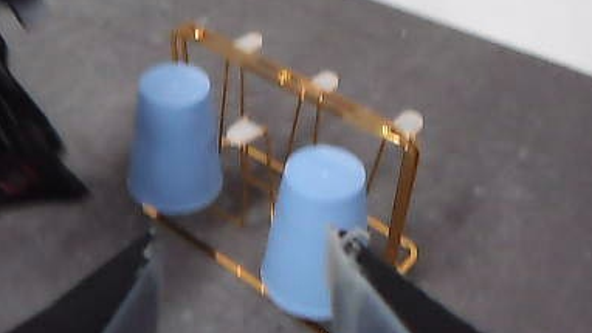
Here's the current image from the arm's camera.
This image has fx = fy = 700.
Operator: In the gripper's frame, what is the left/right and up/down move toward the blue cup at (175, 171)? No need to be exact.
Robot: left 6 cm and down 17 cm
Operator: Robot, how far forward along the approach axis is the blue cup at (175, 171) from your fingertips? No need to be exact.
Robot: about 38 cm
